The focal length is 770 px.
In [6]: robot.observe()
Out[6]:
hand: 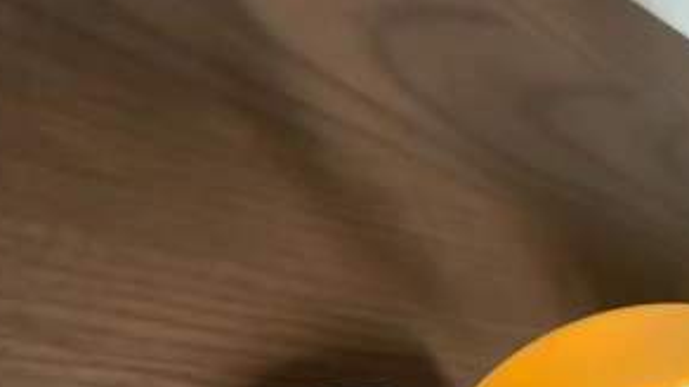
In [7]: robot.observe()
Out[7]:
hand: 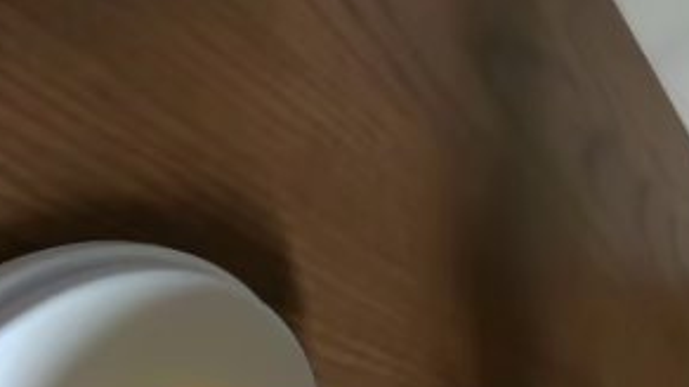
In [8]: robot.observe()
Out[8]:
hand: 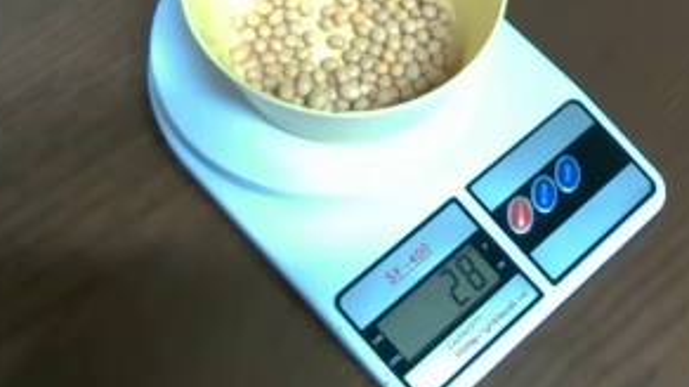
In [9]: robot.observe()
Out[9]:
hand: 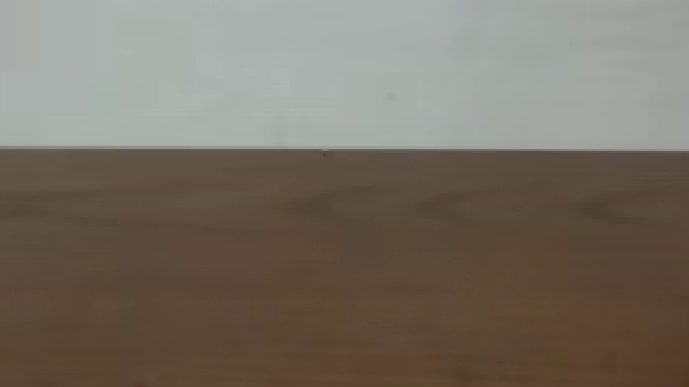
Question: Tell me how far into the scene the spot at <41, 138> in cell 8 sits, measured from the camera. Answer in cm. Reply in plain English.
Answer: About 36.1 centimeters from the camera.

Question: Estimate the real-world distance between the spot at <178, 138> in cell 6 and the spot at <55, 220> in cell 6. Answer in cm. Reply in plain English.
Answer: roughly 5.2 centimeters

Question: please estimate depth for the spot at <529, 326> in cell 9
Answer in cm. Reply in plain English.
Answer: 40.6 centimeters, roughly.

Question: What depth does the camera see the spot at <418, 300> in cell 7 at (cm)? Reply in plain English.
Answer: 36.5 centimeters or so.

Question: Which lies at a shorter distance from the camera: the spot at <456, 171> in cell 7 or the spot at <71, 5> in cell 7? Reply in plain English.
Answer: The spot at <71, 5> in cell 7 sits closer.

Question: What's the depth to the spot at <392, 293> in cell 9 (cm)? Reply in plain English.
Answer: It's about 43.8 centimeters away.

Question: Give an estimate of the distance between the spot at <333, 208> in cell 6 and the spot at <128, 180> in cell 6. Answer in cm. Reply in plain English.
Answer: Looks like 8.3 centimeters.

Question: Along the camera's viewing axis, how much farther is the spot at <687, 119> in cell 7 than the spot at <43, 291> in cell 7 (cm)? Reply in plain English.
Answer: The spot at <687, 119> in cell 7 is 38.5 centimeters farther back.

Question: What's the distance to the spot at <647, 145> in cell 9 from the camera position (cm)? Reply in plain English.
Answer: Roughly 62.1 centimeters from the viewpoint.

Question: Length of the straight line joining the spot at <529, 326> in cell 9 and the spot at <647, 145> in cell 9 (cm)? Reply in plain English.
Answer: approx 28.6 centimeters

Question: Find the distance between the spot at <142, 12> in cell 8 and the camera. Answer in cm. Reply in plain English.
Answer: The depth is 38.9 centimeters.

